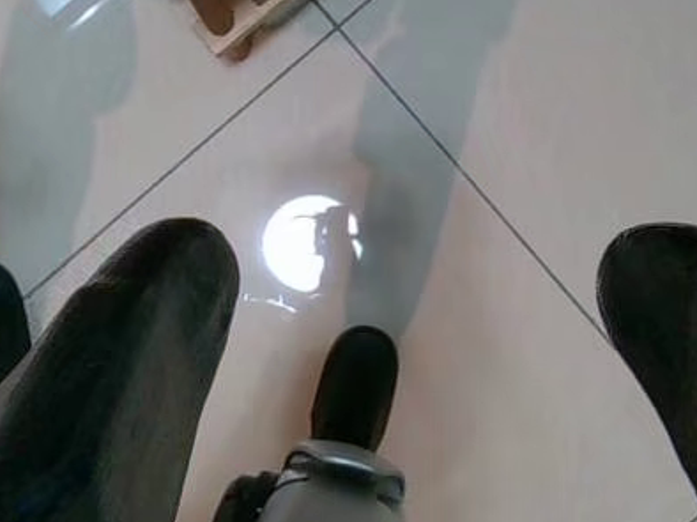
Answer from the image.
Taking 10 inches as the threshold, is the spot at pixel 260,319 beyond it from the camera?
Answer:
yes
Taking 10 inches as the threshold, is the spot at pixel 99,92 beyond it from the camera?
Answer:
yes
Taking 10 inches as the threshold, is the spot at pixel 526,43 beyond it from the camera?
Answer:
yes
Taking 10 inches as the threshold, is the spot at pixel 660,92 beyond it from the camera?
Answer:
yes
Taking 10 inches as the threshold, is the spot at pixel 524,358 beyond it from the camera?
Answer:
yes
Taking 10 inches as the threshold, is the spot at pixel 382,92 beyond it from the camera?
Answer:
yes
